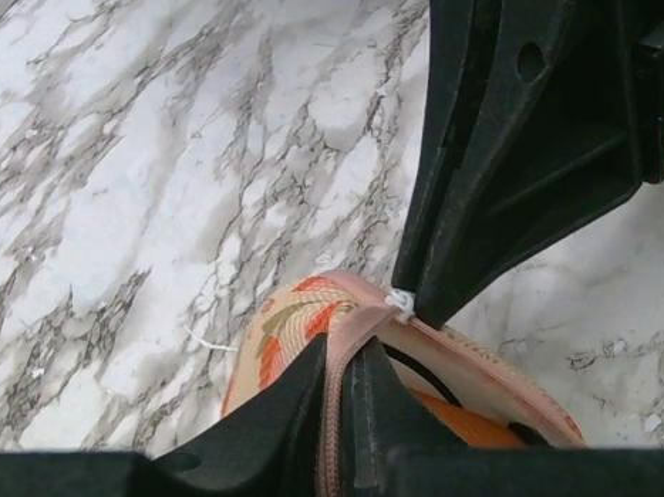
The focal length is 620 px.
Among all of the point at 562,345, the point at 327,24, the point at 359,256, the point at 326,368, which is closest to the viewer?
the point at 326,368

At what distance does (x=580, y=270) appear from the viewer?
30.9cm

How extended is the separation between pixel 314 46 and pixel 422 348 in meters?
0.317

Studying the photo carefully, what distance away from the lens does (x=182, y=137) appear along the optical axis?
17.37 inches

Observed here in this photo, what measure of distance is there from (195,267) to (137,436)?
0.341 feet

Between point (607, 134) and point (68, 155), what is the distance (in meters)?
0.406

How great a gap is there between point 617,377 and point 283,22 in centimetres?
33.9

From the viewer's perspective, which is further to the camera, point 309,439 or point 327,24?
point 327,24

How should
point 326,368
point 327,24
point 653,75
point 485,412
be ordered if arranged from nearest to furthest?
point 326,368 < point 653,75 < point 485,412 < point 327,24

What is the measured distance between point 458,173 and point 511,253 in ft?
0.117

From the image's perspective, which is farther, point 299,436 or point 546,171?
point 546,171

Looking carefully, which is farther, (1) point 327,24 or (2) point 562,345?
(1) point 327,24

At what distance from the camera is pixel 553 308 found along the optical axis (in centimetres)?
30.4

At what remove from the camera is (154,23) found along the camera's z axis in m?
0.511

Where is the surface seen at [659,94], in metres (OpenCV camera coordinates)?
(0.086, -0.041, 0.158)

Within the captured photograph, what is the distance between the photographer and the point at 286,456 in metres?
0.075

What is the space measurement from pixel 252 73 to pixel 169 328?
0.194 m

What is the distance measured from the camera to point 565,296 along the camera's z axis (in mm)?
305

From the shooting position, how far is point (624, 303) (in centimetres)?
29.4

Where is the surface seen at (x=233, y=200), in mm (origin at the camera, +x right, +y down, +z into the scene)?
(-62, -30, 401)

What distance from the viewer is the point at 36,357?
39.3 cm

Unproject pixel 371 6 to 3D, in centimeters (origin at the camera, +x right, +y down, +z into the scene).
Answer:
(2.9, -17.3, 44.3)

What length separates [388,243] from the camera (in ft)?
1.150
